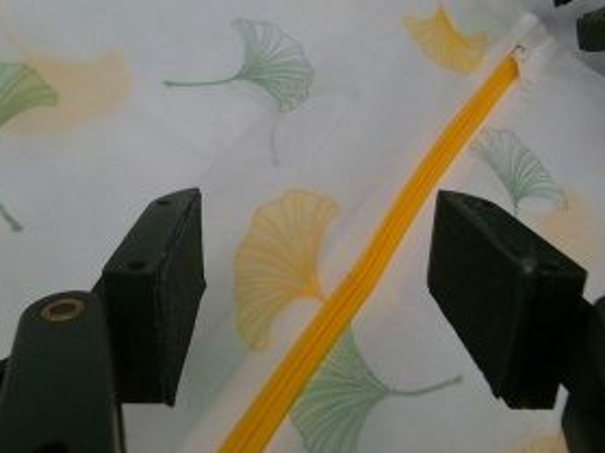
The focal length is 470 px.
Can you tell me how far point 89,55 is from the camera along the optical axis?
0.168m

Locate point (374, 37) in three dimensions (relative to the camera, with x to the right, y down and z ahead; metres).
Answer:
(0.033, -0.087, 0.218)

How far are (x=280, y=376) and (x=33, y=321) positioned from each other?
9.8 cm

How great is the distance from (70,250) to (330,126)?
0.356ft

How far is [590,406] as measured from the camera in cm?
7.1

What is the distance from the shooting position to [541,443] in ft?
0.590

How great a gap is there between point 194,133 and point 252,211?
0.121 ft

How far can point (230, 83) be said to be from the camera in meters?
0.184

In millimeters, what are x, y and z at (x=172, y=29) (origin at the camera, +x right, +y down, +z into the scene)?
(-52, -79, 184)

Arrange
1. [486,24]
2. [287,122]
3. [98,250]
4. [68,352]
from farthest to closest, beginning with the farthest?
[486,24] > [287,122] > [98,250] > [68,352]

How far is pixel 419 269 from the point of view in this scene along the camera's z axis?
18.3 centimetres

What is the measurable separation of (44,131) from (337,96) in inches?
4.48

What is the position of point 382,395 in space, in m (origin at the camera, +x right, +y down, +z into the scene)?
(0.027, 0.057, 0.161)

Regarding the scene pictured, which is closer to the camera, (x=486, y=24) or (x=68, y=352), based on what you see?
(x=68, y=352)

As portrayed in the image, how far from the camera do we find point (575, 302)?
75mm

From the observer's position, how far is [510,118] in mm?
230

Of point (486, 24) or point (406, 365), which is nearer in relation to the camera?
point (406, 365)

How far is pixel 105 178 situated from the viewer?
15.5 centimetres

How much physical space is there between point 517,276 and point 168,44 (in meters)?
0.158

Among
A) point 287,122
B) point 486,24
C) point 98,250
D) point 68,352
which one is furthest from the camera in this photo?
point 486,24

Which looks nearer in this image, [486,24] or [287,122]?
[287,122]

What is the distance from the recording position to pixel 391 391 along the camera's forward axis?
0.163m

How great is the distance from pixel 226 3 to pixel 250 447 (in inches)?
6.78
